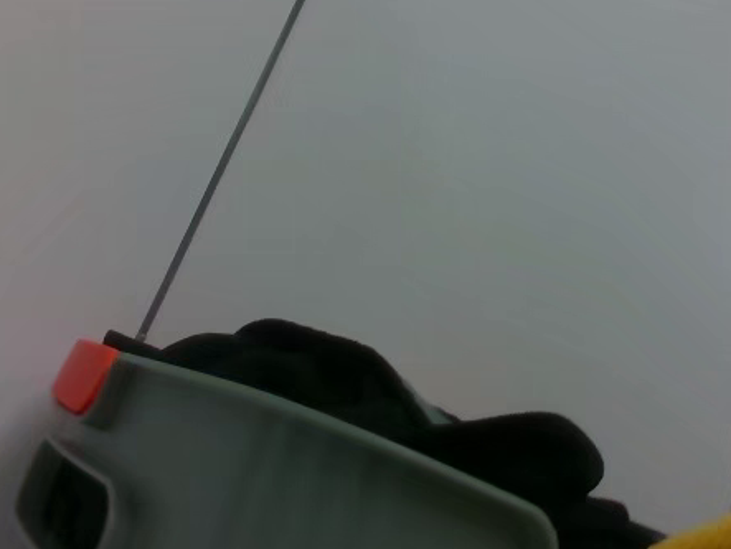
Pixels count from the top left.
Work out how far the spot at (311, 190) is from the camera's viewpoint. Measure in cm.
50.8 centimeters
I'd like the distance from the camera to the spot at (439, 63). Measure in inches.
21.2 inches
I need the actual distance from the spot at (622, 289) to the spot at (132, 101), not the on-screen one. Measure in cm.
30.2 centimeters
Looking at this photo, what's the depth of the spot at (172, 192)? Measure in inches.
18.8 inches
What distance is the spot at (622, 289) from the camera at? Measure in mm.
594 millimeters
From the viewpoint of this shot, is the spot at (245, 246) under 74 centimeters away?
yes
